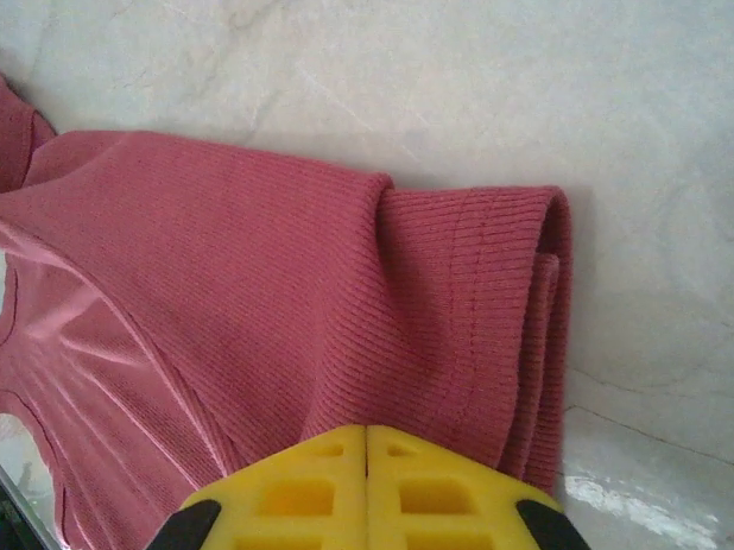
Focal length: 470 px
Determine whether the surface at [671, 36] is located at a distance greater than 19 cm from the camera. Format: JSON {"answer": false}
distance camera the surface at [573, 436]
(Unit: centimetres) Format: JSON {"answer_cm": 10.5}
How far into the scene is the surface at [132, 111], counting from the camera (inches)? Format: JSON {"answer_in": 8.3}
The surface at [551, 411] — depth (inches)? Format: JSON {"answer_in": 4.0}
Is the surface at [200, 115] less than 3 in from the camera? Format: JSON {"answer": false}
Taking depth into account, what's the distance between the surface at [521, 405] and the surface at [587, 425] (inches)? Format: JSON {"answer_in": 0.6}
